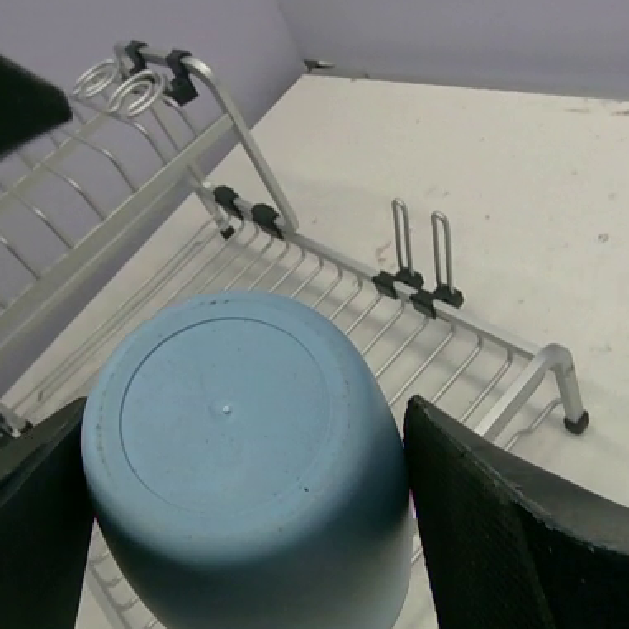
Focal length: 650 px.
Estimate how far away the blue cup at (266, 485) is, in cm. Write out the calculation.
True size ≈ 5.4 cm
Opposite edges: (118, 560), (394, 422)
Size in the image = √((394 - 118)² + (560 - 422)²) = 309 px
Depth = focal length · true size / size in the image = 650 · 5.4 / 309 = 11.4 cm
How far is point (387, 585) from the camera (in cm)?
13.1
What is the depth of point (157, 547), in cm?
10.1
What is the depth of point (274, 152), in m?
0.79
